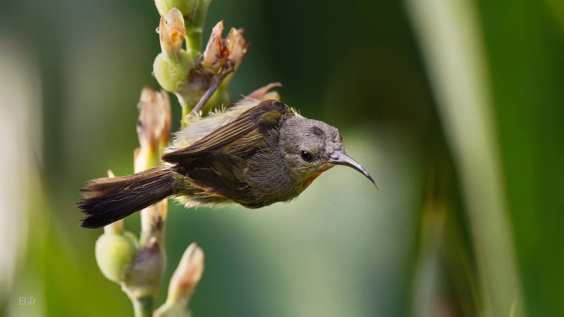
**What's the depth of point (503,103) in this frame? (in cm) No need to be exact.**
About 29 cm.

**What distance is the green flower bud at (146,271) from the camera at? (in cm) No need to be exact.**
Around 23 cm.

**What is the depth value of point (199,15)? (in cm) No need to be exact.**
Somewhere near 23 cm.

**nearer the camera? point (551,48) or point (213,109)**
Point (213,109), by the look of it.

